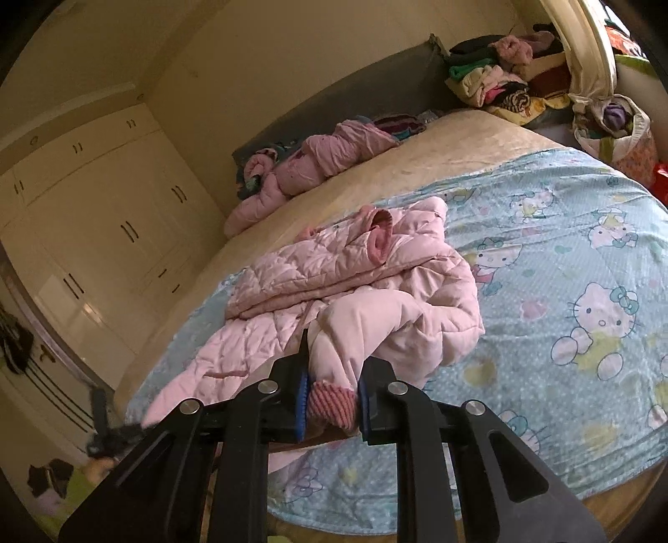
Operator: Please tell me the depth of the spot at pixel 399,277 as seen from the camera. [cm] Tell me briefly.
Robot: The camera is separated from the spot at pixel 399,277 by 36.7 centimeters.
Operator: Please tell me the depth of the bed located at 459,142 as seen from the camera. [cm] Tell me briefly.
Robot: The camera is separated from the bed located at 459,142 by 82.0 centimeters.
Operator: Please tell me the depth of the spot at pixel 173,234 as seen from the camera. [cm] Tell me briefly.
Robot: The camera is separated from the spot at pixel 173,234 by 231.8 centimeters.
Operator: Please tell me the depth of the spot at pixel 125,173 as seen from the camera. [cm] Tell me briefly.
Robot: The camera is separated from the spot at pixel 125,173 by 187.1 centimeters.
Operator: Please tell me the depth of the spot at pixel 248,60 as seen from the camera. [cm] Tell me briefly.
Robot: The camera is separated from the spot at pixel 248,60 by 174.2 centimeters.
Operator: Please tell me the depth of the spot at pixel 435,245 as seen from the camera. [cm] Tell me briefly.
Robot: The camera is separated from the spot at pixel 435,245 by 36.0 centimeters.
